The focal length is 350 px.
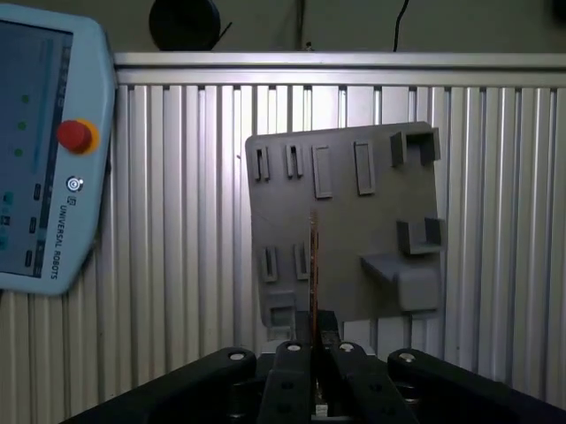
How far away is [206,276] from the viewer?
39.8 centimetres

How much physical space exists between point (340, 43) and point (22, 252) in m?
1.113

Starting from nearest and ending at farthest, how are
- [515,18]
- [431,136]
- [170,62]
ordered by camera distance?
1. [431,136]
2. [170,62]
3. [515,18]

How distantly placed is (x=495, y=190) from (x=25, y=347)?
0.572 meters

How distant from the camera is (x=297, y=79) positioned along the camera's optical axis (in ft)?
1.275

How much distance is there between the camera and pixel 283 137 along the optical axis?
38.4 centimetres

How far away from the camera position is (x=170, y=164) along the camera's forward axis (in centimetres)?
39.7

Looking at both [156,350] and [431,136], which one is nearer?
[431,136]

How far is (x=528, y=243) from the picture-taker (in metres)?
0.395

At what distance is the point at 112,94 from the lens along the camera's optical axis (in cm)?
36.3

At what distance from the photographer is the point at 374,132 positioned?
38.5 centimetres

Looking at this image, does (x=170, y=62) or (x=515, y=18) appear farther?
(x=515, y=18)

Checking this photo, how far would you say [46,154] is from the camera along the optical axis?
1.192ft

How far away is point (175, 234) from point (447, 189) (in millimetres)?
312

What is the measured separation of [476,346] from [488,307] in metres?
0.047

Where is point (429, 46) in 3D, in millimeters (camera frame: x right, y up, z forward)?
(495, 576, 1176)

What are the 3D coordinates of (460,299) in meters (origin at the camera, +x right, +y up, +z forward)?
(0.203, -0.097, 0.398)
